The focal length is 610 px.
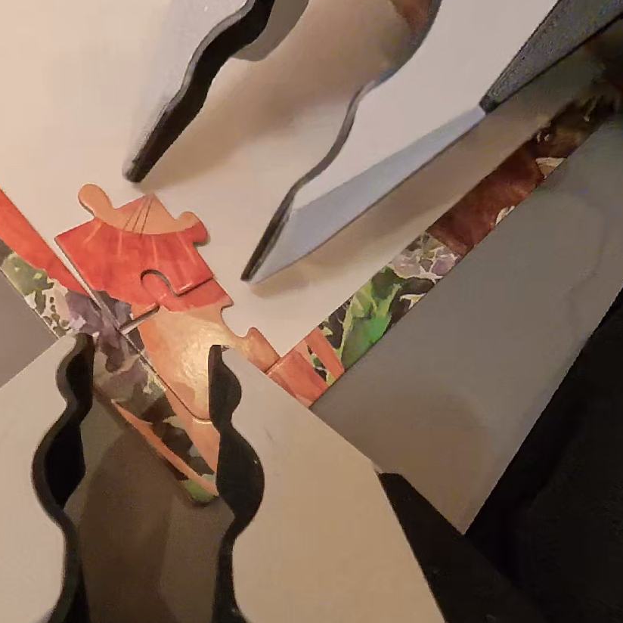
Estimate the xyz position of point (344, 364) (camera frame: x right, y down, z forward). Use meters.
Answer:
(0.008, 0.017, 0.191)

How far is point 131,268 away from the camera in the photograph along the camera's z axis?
166mm

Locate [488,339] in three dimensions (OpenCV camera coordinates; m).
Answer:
(0.055, 0.012, 0.227)

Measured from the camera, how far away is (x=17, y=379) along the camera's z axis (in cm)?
10.6

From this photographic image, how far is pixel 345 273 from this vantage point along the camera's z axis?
0.206m

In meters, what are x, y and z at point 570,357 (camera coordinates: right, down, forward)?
(0.087, 0.020, 0.245)

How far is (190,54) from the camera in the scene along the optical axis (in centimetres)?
15.8

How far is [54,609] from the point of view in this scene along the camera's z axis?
0.204 feet

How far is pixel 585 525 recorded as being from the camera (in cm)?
17.8

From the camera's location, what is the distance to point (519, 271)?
0.250 meters

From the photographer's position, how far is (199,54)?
6.19 inches

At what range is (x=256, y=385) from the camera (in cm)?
11.8
